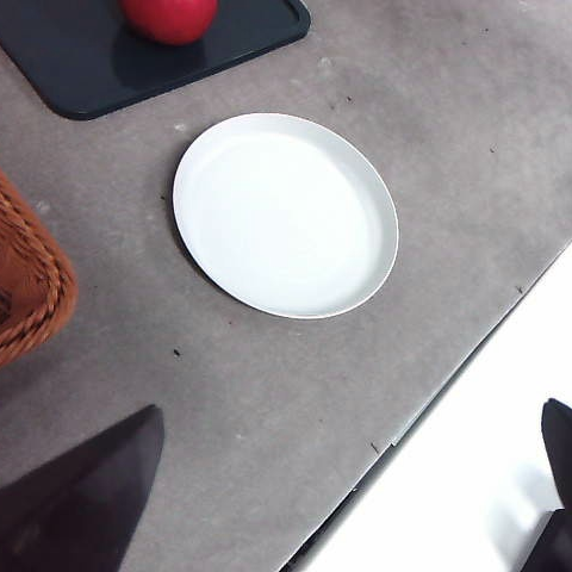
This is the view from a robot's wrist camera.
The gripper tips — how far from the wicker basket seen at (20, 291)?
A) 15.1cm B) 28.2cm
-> B
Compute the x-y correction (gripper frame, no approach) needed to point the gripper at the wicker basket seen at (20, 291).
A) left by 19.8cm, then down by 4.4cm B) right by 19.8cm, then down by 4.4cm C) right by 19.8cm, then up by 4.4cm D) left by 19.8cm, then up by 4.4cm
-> A
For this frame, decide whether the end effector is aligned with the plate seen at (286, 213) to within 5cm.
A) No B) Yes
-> A
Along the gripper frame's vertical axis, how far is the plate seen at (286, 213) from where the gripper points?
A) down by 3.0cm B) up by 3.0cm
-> A
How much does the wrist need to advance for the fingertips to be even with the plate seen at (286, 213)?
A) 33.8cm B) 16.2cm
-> A
